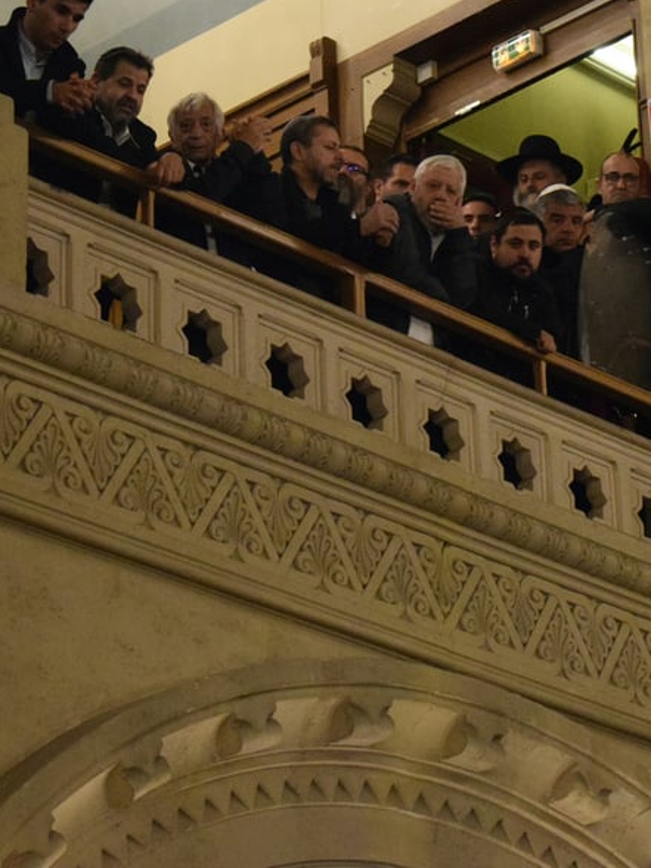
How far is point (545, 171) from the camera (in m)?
12.89
